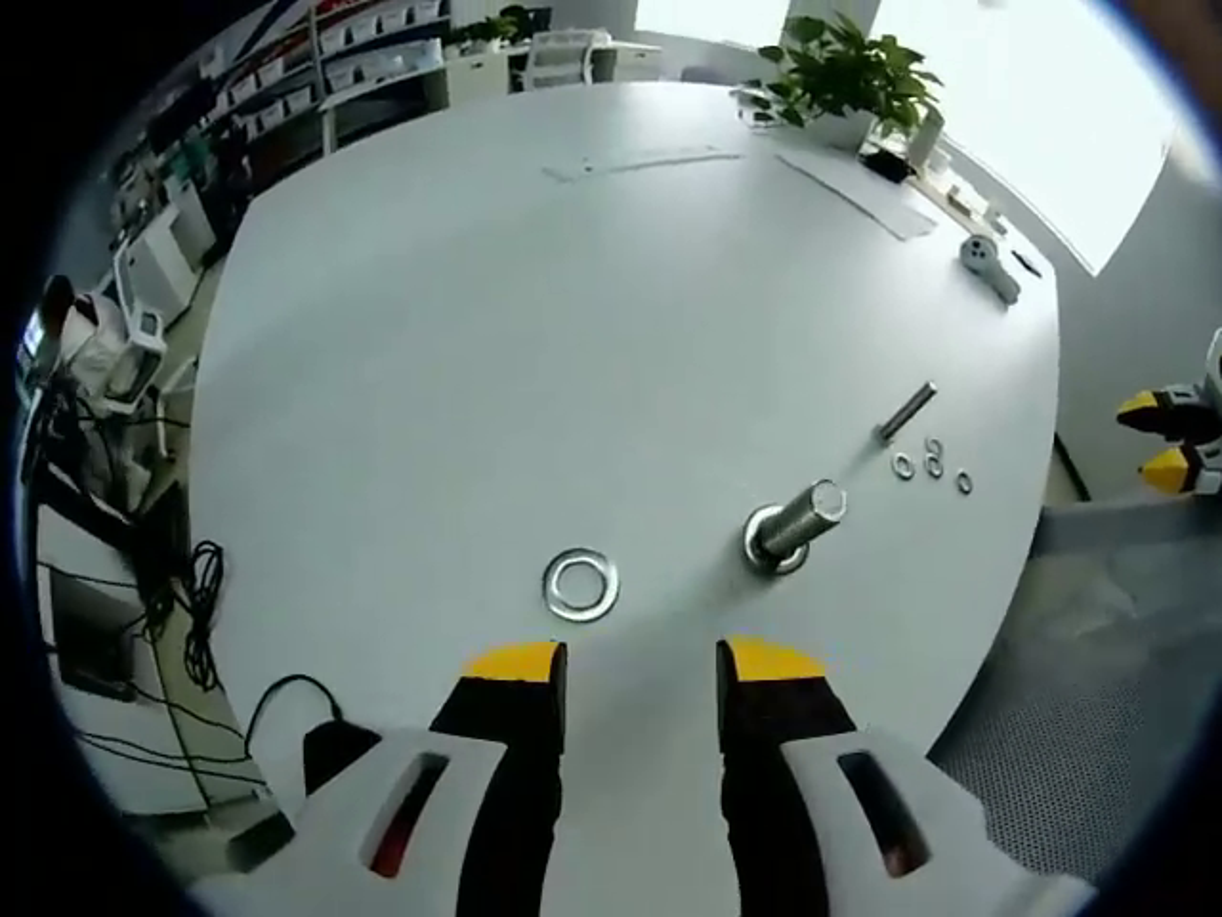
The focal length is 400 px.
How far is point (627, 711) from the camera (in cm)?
16.0
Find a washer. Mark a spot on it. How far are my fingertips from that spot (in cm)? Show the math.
Where the fingertips would meet: at (627, 618), depth ≈ 12.4 cm
Washer: at (569, 558), depth ≈ 19.1 cm
Ahead = object depth - fingertip depth = 19.1 - 12.4 = 6.7 cm
Right of the fingertips ≈ -2.9 cm
Down from the fingertips ≈ -0.4 cm
Total distance = √(ahead² + right² + down²) = √(6.7² + (-2.9)² + (-0.4)²) = 7.3 cm
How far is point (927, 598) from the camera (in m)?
0.195
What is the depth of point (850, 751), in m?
0.051
